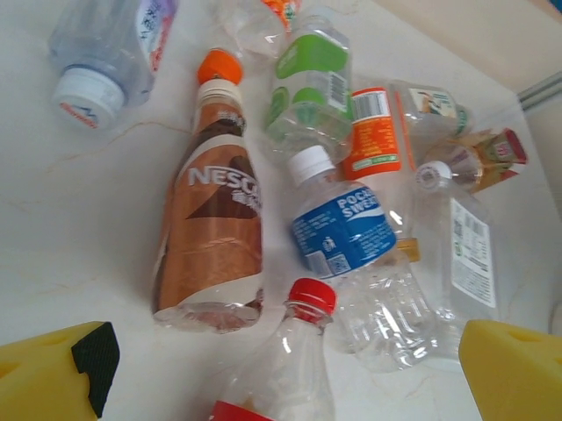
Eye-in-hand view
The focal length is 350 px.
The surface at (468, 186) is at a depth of 35.2 centimeters.
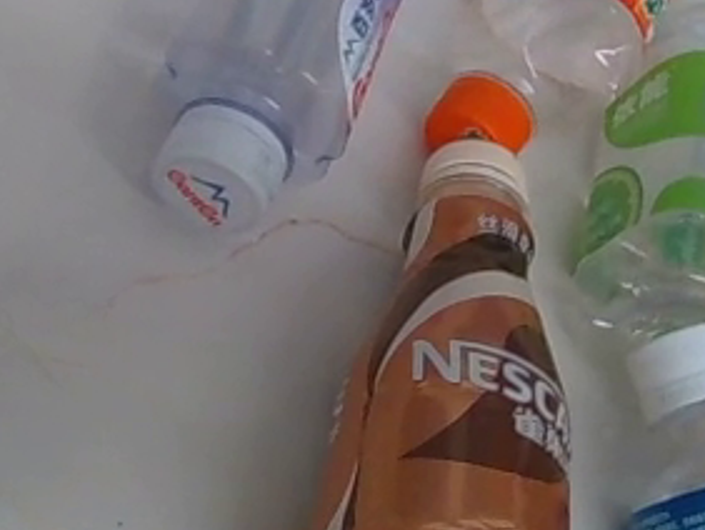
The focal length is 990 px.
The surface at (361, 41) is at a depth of 26.4 centimeters.
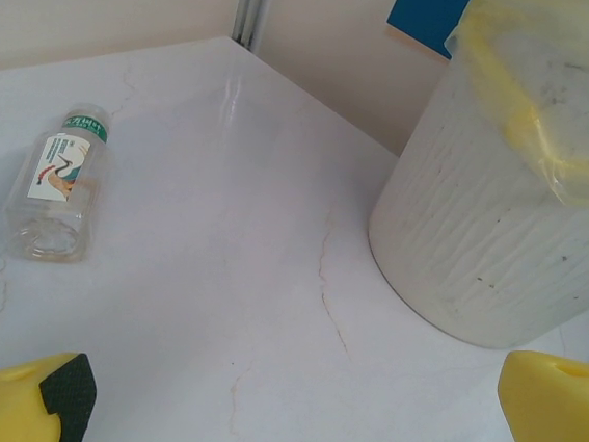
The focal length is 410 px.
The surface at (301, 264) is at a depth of 39.6 centimeters.
